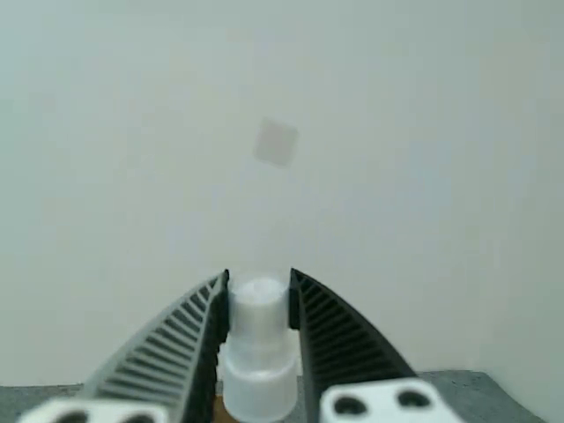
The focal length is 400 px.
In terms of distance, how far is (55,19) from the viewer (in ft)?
1.48

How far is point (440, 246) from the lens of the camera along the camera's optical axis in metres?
0.73

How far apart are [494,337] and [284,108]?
624 mm

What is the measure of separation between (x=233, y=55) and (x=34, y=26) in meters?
0.23

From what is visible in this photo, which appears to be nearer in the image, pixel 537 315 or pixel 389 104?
pixel 389 104

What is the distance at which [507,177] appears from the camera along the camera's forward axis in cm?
75.9

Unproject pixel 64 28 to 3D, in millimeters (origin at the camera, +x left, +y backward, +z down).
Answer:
(247, -455, -212)

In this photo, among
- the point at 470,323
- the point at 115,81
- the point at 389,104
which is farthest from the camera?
the point at 470,323

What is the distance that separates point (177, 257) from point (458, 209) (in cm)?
50.9

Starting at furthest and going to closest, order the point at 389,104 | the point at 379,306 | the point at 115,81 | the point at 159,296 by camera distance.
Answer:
the point at 379,306 → the point at 389,104 → the point at 159,296 → the point at 115,81

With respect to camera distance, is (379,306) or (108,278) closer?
(108,278)

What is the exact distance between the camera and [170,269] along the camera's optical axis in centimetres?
55.3

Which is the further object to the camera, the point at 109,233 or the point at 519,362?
the point at 519,362

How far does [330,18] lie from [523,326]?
25.54 inches

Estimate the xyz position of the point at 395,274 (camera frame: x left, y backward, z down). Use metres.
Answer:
(-0.204, -0.706, 0.108)

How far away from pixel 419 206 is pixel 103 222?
0.51 metres

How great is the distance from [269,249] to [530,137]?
0.55 meters

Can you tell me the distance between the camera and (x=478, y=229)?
761 millimetres

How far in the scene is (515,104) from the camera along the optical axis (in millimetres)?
727

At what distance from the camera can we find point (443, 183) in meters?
0.71

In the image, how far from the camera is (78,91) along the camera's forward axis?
1.549 feet

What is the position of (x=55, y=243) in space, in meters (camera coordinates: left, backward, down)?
(0.277, -0.493, 0.037)

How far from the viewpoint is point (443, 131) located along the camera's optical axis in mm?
686
